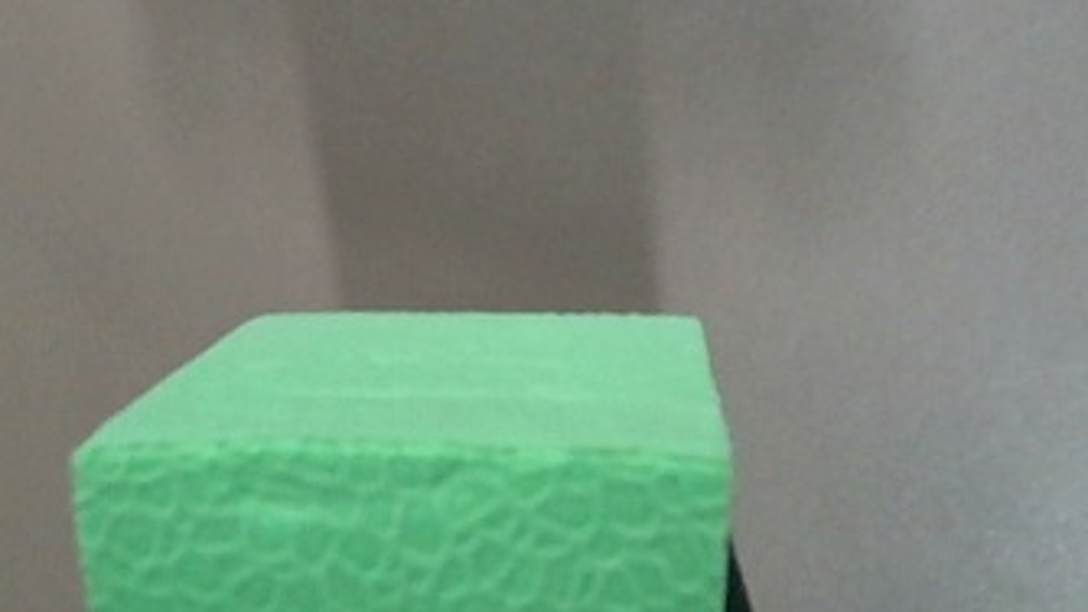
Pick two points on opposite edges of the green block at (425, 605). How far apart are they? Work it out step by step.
Real size ~ 5.6 cm
Edge pixels: (92, 605), (721, 605)
Size in the image = 721 - 92 = 629 px
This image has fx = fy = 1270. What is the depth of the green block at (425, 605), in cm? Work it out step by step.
Depth = focal length * real size / size in the image = 1270 * 5.6 / 629 = 11.3 cm
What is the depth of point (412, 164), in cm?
25.0
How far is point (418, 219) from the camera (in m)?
0.250
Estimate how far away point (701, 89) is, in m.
0.236
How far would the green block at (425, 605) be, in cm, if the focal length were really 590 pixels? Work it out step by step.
Depth = focal length * real size / size in the image = 590 * 5.6 / 629 = 5.3 cm
